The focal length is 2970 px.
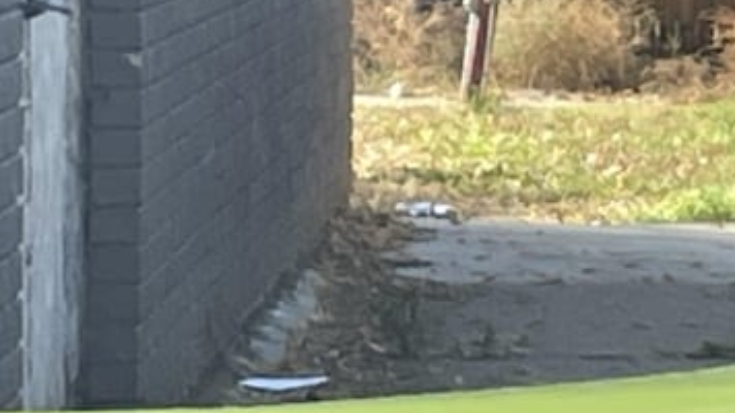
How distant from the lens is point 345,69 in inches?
491

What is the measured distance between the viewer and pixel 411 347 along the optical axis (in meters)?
9.58

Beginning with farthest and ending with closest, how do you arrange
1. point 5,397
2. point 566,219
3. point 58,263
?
1. point 566,219
2. point 58,263
3. point 5,397

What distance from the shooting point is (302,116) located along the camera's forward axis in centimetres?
1079

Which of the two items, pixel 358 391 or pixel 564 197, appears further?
pixel 564 197

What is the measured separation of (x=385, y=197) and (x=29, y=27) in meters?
7.19

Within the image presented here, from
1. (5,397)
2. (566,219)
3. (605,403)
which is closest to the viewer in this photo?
(605,403)

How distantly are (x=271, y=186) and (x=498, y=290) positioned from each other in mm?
1391

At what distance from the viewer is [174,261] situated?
7.95 m

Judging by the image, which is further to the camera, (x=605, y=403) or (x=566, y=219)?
(x=566, y=219)

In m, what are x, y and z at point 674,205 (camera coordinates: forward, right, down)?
(13.62, 1.41, 0.00)

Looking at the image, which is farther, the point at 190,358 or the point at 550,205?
the point at 550,205

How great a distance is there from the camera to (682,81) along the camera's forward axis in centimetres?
1926

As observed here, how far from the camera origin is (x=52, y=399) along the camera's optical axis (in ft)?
23.3

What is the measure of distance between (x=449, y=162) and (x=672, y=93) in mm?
3992

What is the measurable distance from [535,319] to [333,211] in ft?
6.12

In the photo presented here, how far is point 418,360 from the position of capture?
9464mm

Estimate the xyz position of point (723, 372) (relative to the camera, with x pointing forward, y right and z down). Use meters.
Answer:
(3.33, 0.40, 0.19)

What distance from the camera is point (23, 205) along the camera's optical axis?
651 cm

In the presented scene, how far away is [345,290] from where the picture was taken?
35.5 feet

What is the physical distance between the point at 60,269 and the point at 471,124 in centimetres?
960

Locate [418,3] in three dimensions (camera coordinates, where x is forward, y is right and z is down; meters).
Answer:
(19.93, 0.34, -1.36)

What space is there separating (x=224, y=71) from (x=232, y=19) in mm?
217
